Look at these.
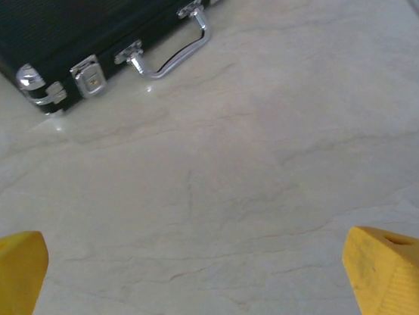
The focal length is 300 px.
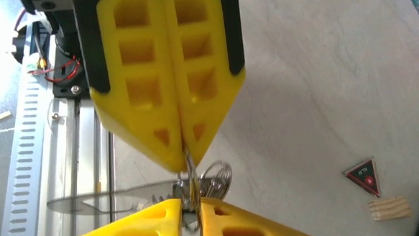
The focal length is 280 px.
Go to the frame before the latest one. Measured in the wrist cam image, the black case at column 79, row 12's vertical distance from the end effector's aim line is 52mm up.
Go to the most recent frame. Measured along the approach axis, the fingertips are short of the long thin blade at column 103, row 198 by 223mm.
